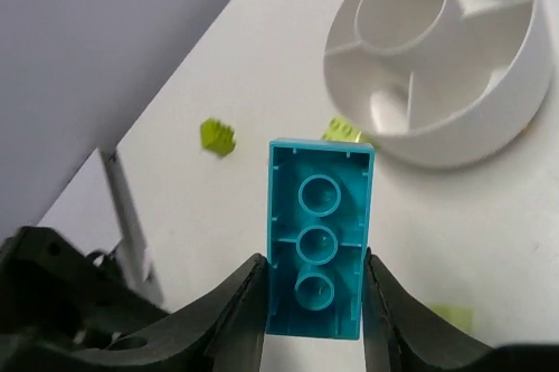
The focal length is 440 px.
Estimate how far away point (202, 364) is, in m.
0.072
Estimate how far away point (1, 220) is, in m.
0.708
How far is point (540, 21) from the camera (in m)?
0.249
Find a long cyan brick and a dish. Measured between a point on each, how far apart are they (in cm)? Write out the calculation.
Long cyan brick: pixel (318, 238), depth ≈ 14.0 cm
Dish: pixel (480, 126), depth ≈ 27.2 cm
Gap across the image ≈ 11.5 cm
Depth gap = 27.2 - 14.0 = 13.2 cm
Straight-line distance = √(gap across the image² + depth gap²) = √(11.5² + 13.2²) = 17.5 cm
